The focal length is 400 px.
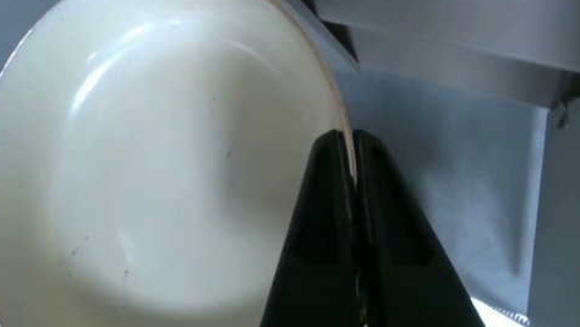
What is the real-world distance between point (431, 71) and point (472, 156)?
21.4 centimetres

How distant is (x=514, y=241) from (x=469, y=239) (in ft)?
0.289

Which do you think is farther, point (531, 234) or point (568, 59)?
point (531, 234)

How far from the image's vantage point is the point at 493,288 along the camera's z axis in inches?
32.56

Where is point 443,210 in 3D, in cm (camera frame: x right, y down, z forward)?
(33.2, 10.0, 84.8)

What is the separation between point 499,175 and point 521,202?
0.069 meters

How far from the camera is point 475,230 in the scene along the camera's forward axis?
82.6 cm

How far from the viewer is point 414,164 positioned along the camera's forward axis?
0.861 m

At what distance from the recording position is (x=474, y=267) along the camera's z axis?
838mm

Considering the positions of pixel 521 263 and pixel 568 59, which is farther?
pixel 521 263

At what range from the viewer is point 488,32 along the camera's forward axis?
1.489 ft

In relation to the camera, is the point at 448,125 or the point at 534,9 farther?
the point at 448,125

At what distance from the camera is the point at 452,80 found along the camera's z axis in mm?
702

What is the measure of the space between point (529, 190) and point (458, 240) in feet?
0.583

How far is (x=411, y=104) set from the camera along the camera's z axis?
85.0 cm

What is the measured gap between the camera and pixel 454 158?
0.822m

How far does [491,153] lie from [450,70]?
0.683ft

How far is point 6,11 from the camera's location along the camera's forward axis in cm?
56.3

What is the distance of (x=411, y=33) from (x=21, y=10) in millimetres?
535

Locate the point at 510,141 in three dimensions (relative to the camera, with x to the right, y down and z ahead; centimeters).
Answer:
(44.0, -4.4, 76.9)

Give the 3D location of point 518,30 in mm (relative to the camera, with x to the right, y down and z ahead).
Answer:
(265, -155, 442)
